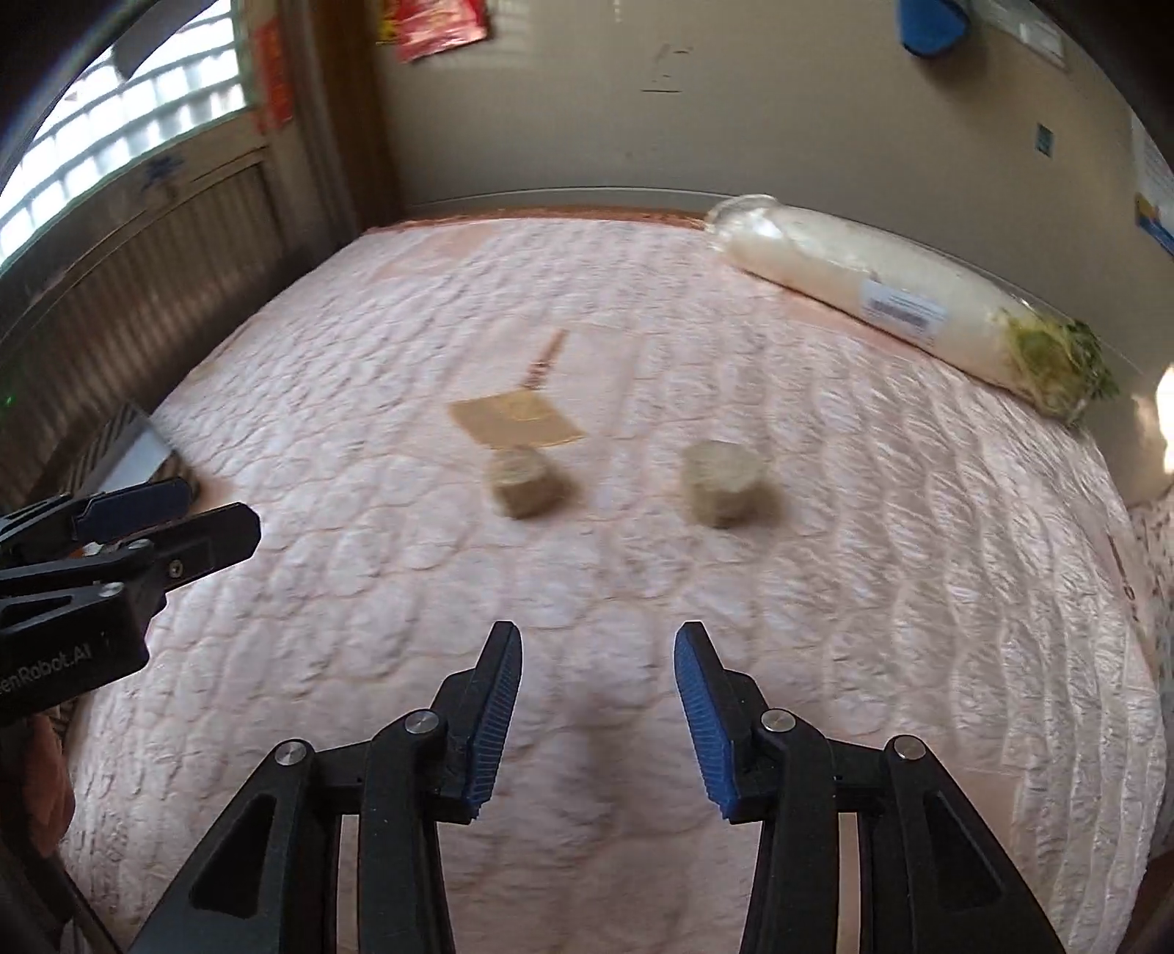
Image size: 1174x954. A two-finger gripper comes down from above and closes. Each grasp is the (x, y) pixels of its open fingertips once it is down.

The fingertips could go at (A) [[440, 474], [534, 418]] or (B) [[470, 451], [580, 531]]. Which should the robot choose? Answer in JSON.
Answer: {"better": "B", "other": "misses"}

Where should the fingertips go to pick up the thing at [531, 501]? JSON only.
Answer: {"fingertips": [[466, 502], [581, 467]]}

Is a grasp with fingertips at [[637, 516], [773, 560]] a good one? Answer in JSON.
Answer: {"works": false, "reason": "slips"}

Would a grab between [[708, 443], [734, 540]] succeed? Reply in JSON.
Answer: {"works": true}

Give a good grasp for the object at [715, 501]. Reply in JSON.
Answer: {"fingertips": [[653, 473], [781, 503]]}

